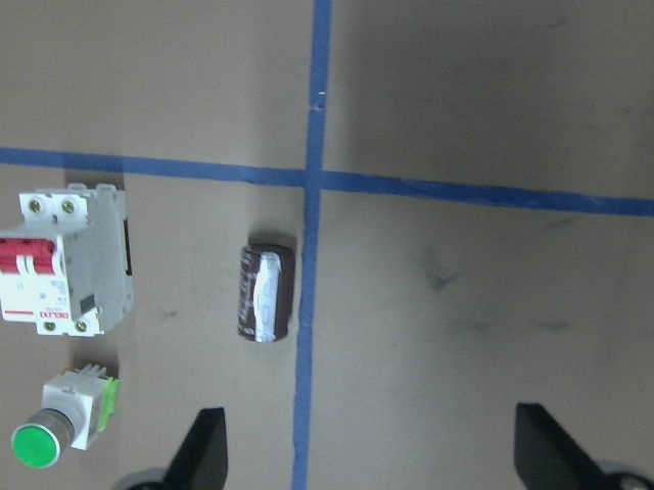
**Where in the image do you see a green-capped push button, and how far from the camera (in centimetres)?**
61,424, 26.8 centimetres

